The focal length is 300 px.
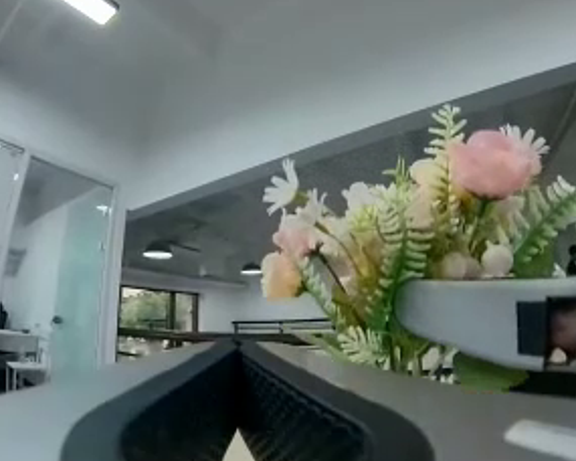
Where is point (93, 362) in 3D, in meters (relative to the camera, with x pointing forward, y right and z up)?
(2.274, -1.657, -1.225)

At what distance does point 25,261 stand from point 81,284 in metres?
1.71

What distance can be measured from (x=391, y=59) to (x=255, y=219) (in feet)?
17.01

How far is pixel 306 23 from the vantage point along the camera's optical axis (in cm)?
223.2

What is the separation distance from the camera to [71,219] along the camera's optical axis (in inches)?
111.45

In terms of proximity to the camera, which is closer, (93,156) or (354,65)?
(354,65)

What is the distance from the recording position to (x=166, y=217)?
18.518ft

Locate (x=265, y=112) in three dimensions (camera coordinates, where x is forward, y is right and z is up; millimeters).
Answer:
(2250, -156, 917)

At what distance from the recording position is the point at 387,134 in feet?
6.35

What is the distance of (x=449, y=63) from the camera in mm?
1665

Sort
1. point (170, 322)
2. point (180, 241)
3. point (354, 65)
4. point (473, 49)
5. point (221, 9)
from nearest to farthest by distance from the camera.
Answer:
1. point (473, 49)
2. point (354, 65)
3. point (221, 9)
4. point (180, 241)
5. point (170, 322)

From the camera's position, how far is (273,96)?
2.25 m

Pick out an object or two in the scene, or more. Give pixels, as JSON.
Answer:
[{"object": "flowers", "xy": [419, 239]}]

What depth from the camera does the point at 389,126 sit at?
73.04 inches

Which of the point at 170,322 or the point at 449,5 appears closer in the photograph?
the point at 449,5

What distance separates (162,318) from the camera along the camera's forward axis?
6902 millimetres

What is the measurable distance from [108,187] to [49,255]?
1.35 m

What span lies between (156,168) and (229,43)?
1.46 meters
